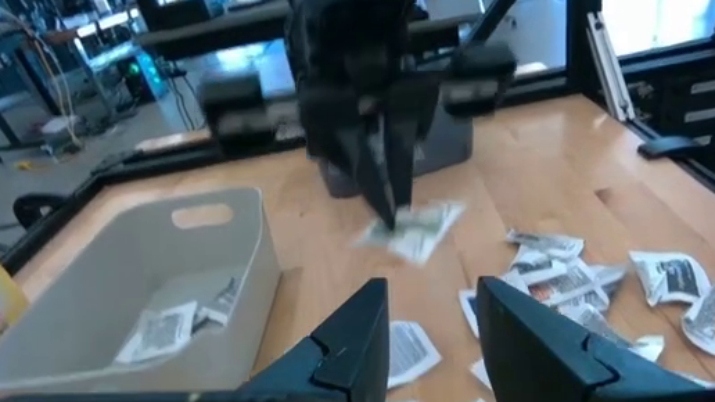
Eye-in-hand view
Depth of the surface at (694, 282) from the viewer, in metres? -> 0.289 m
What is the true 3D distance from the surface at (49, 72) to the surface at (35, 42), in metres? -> 0.256 m
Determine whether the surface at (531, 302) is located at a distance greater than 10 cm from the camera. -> No
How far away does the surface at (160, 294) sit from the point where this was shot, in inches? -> 16.8 in
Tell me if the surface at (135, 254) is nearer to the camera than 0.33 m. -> No
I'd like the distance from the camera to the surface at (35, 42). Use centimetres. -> 388.7 cm
